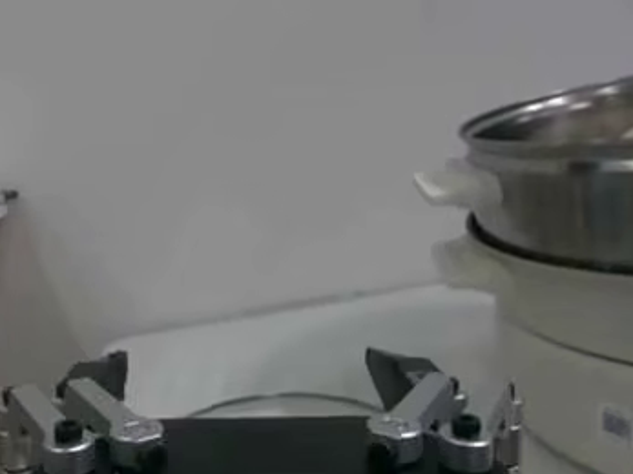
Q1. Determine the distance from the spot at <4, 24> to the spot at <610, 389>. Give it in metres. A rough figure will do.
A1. 0.71 m

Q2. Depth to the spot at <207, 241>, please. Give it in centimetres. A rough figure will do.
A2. 76 cm

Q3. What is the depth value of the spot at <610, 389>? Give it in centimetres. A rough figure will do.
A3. 38 cm

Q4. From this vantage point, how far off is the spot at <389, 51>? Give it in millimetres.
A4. 710 mm

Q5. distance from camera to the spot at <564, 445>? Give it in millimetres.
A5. 416 mm

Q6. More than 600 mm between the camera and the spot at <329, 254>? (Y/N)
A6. Y

